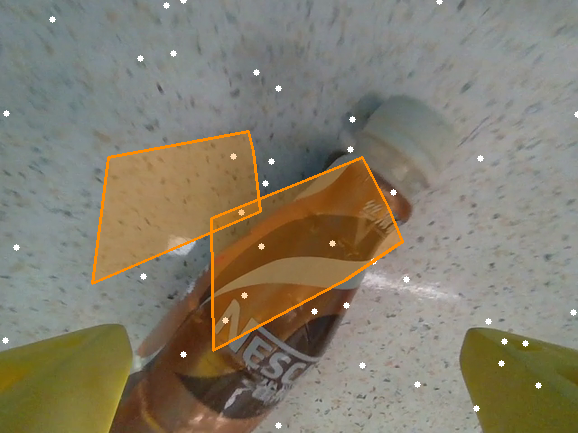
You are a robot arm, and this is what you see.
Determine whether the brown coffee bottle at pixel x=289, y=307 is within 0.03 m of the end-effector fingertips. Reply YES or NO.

YES.

